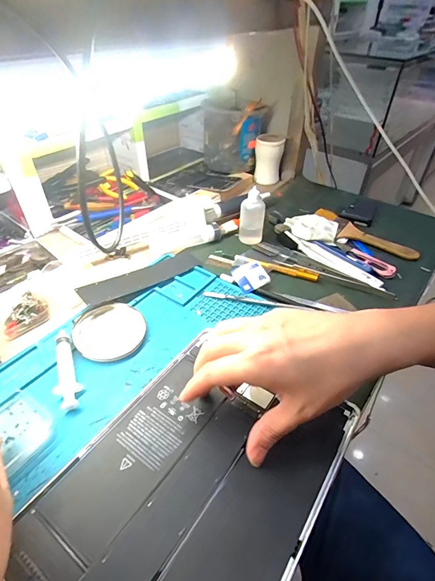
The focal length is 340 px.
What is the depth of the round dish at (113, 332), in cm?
36.7
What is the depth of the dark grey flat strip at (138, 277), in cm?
43.2
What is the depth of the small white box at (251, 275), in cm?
44.4
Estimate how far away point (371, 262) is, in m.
0.466
